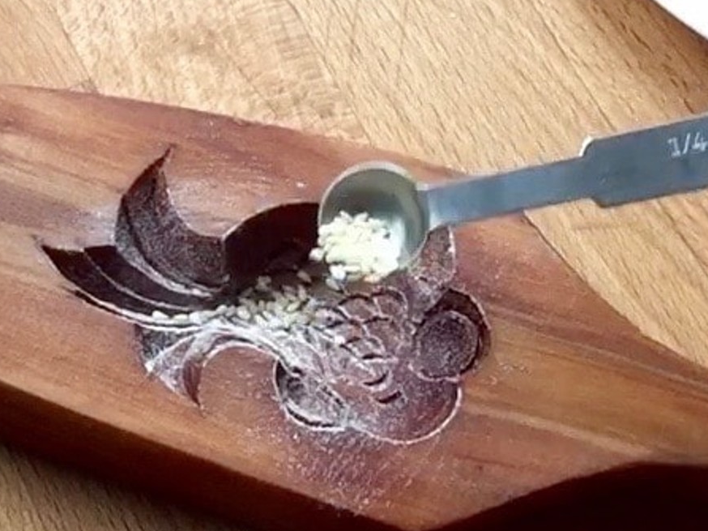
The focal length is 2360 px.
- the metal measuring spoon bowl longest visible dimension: 18 millimeters
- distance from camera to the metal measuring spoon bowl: 394 millimeters
